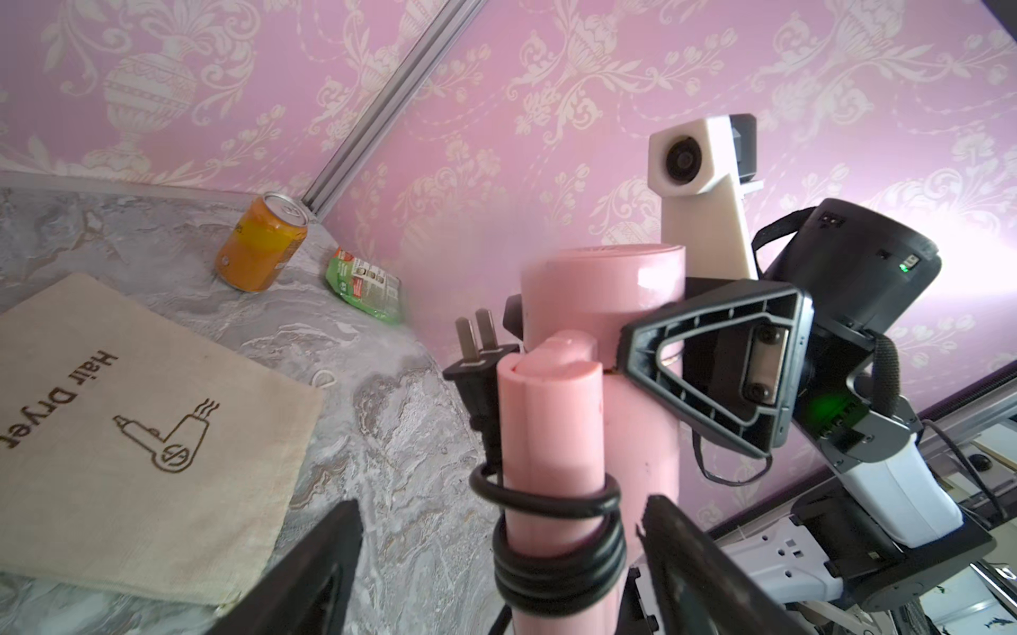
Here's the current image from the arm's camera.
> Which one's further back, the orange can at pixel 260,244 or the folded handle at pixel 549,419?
orange can
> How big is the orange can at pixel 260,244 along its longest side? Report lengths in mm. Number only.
125
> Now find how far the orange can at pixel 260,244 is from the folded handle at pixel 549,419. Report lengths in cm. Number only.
44.8
